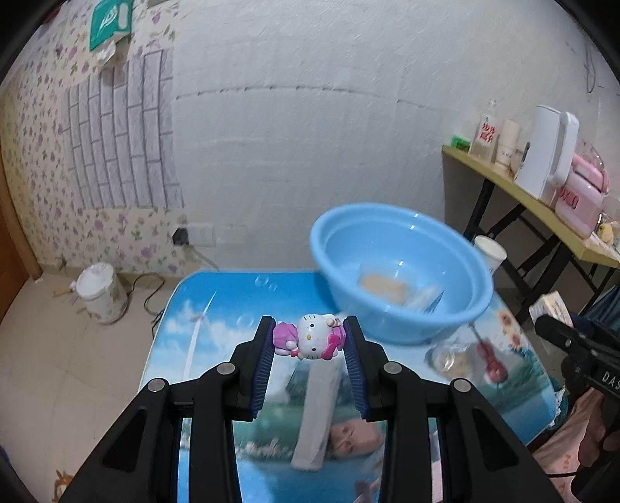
depth at the table @ (182,329) - 0.28 m
foreground pick, point (402,190) vs point (381,222) - point (381,222)
proximity winner point (350,248) vs point (271,457) - point (271,457)
